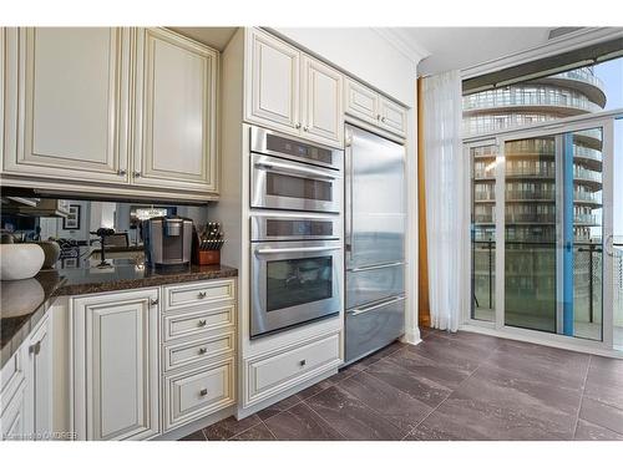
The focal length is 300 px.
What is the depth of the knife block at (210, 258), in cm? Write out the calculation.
Opposite edges: (198, 257), (220, 257)
Real span ≈ 14.0 cm
Span in the image = 220 - 198 = 22 px
Distance = focal length × real span / span in the image = 300 × 14.0 / 22 = 190.9 cm
